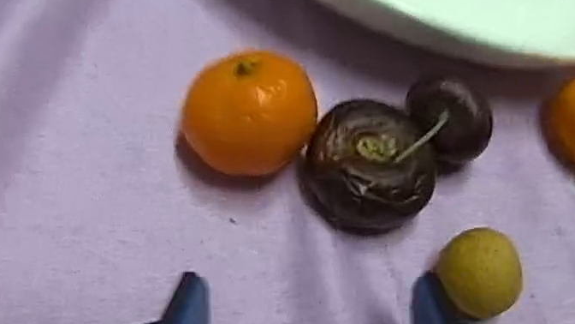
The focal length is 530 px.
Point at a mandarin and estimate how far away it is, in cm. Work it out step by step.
Position in the image: (250, 113)
Edge pixels: (210, 170), (286, 56)
Apparent size = sqrt((286 - 210)^2 + (170 - 56)^2) = 137 px
Actual size: about 3.8 cm
Depth = focal length * actual size / apparent size = 530 * 3.8 / 137 = 14.7 cm
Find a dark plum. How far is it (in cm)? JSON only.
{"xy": [448, 122], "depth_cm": 16.2}
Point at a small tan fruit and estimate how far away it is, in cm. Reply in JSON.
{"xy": [480, 273], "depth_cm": 13.5}
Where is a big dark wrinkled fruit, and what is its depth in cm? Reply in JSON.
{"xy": [369, 165], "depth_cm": 14.7}
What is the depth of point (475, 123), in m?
0.164
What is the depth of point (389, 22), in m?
0.173
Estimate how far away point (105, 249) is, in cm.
13.2
